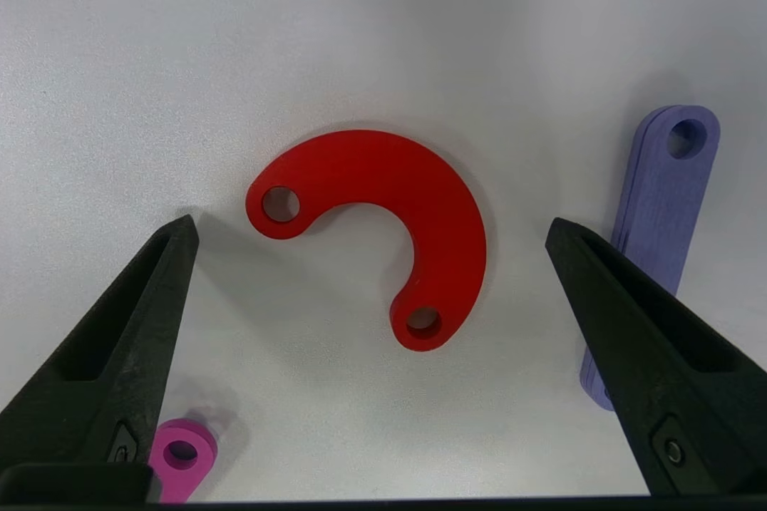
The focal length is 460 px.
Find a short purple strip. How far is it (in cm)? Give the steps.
Location: (657, 243)
Endpoints: (624, 182), (700, 204)
Span in the image = sqrt((700 - 624)^2 + (204 - 182)^2) = 79 px
Physical span: about 2.0 cm
Distance from the camera = focal length * physical span / span in the image = 460 * 2.0 / 79 = 11.6 cm
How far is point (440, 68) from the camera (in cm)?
11.8
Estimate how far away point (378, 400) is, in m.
0.143
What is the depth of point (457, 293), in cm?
12.5
